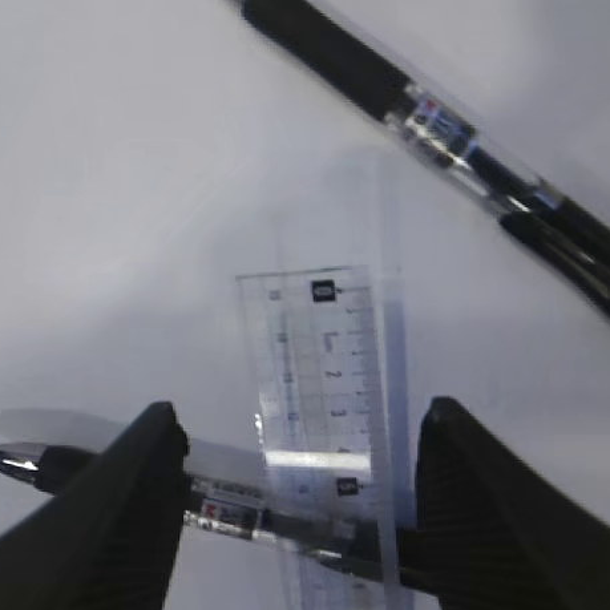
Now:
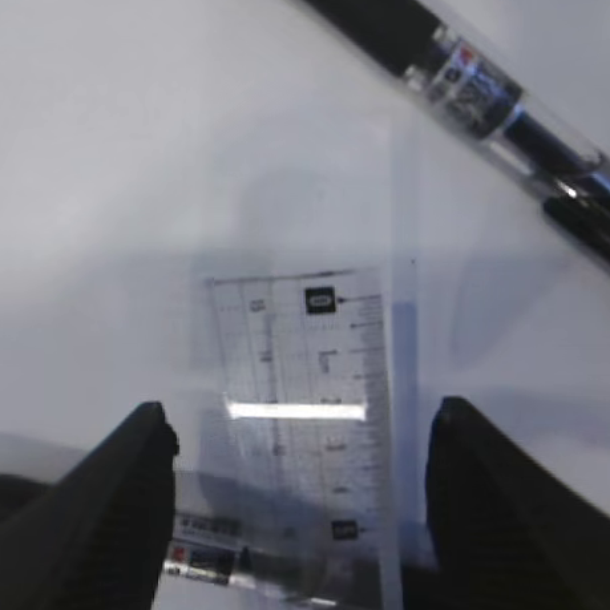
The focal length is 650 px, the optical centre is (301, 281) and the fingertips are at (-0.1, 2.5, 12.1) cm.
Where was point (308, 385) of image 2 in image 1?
[315, 361]
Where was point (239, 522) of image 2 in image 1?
[261, 487]
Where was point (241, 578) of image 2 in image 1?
[262, 533]
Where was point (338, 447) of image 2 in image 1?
[340, 413]
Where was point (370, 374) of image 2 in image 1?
[364, 351]
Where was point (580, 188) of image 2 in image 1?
[525, 204]
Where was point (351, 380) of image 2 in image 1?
[349, 356]
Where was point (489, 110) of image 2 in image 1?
[450, 146]
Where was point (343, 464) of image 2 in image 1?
[345, 428]
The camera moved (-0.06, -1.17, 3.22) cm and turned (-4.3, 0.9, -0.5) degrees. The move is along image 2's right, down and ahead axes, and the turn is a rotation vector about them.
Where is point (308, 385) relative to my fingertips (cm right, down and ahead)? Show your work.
Same point in image 1: (315, 361)
Lens distortion: small
Without the rotation = (315, 361) rotated by (4.3, -0.9, 0.5) degrees = (304, 312)
Shift in y = 312 - 385 = -73 px
Pixels from centre = 312 - 281 = 31 px
Depth = (focal length · move down - pixels from centre · move ahead) / shift = (650 · (-1.17) - 31 · 3.22) / (-73) = (-760.5 - 99.82) / (-73) = -860.32 / (-73) = 11.8 cm
Right of the camera = (x - centre x) · depth / focal length = (308 - 301) · 11.8 / 650 = 0.1 cm
Down from the camera = (y - centre y) · depth / focal length = (385 - 281) · 11.8 / 650 = 1.9 cm
Offset = (right, down, depth) - fingertips = (0.1, 1.9, 11.8) - (-0.1, 2.5, 12.1) = (0.2, -0.6, -0.3) cm
If I closed now, would that point be between the fingertips? yes
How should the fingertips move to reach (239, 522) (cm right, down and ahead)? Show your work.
Same point in image 1: (261, 487)
Lens distortion: small
Without the rotation = (261, 487) rotated by (4.3, -0.9, 0.5) degrees = (250, 434)
Shift in y = 434 - 522 = -88 px
Pixels from centre = 434 - 281 = 153 px
Depth = (focal length · move down - pixels from centre · move ahead) / shift = (650 · (-1.17) - 153 · 3.22) / (-88) = (-760.5 - 492.66) / (-88) = -1253.16 / (-88) = 14.2 cm
Right of the camera = (x - centre x) · depth / focal length = (239 - 301) · 14.2 / 650 = -1.4 cm
Down from the camera = (y - centre y) · depth / focal length = (522 - 281) · 14.2 / 650 = 5.3 cm
Offset = (right, down, depth) - fingertips = (-1.4, 5.3, 14.2) - (-0.1, 2.5, 12.1) = (-1.3, 2.8, 2.1) cm
If I closed now, would that point be between the fingertips? no
